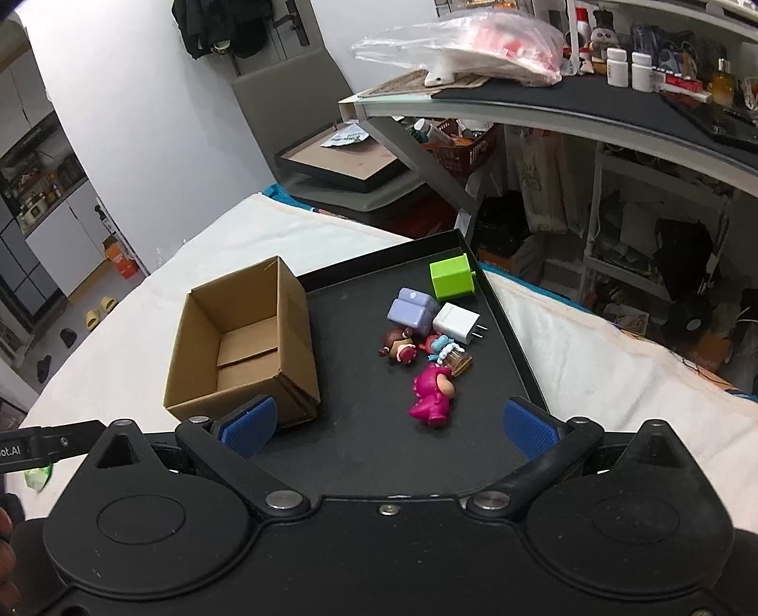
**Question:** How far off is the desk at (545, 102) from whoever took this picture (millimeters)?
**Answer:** 302 mm.

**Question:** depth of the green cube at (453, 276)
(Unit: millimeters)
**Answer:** 406 mm.

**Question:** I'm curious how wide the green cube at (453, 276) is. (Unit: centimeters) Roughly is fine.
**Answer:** 5 cm.

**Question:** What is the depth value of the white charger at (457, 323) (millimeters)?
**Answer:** 391 mm.

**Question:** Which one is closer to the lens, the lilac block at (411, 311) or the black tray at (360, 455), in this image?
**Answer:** The black tray.

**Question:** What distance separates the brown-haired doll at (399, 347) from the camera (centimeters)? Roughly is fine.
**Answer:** 39 cm.

